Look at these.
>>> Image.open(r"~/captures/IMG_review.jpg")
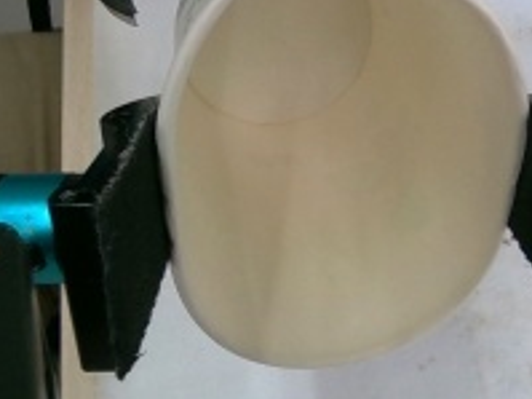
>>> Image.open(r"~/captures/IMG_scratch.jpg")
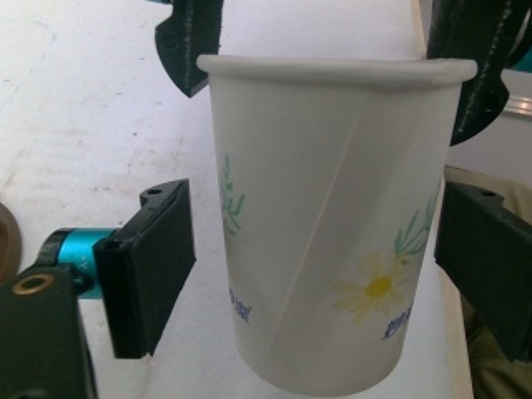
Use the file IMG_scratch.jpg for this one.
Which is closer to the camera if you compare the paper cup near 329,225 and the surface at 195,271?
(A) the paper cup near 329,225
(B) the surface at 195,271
A
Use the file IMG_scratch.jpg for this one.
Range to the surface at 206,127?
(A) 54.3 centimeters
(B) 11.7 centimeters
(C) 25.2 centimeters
C
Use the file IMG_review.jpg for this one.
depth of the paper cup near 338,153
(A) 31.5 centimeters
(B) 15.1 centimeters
B
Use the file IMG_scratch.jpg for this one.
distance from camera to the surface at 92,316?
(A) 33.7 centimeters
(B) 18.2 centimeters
B
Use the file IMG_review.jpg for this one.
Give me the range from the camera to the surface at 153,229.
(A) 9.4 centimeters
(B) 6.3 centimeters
A
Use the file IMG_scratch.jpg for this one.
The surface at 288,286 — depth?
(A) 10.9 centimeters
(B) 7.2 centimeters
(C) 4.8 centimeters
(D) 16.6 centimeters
B
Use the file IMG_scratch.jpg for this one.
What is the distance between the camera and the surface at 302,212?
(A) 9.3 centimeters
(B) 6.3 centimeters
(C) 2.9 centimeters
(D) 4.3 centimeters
B
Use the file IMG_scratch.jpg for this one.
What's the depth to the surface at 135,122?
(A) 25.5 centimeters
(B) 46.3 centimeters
A
